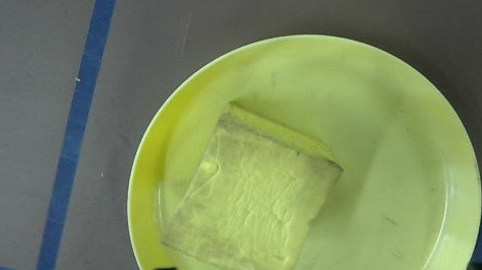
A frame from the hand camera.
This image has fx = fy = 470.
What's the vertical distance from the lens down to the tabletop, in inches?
The camera is at 10.0 inches.
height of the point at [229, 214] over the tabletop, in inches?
It's 2.1 inches up.
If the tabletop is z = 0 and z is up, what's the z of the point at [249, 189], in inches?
Its height is 2.1 inches.
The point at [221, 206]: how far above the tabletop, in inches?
Its height is 2.1 inches.
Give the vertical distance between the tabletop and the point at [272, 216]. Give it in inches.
Its height is 2.1 inches.
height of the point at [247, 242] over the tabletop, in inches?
It's 2.1 inches up.
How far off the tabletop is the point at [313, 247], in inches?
It's 0.0 inches up.
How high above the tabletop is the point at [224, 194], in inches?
It's 2.1 inches up.
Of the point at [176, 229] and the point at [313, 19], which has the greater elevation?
It's the point at [176, 229].
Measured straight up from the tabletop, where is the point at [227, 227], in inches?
Its height is 2.1 inches.
